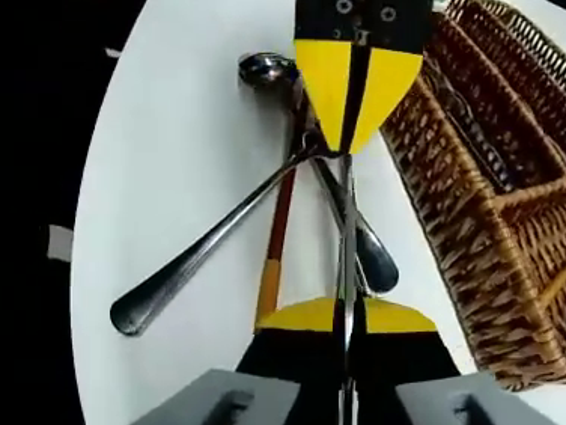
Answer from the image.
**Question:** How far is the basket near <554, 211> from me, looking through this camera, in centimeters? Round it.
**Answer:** 17 cm

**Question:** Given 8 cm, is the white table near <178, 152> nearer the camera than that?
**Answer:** No

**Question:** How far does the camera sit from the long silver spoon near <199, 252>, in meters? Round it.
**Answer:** 0.14 m

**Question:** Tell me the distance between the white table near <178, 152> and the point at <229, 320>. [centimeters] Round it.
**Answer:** 10 cm

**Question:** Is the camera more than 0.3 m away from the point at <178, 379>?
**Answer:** No

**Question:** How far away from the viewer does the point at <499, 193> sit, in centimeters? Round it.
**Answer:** 17 cm

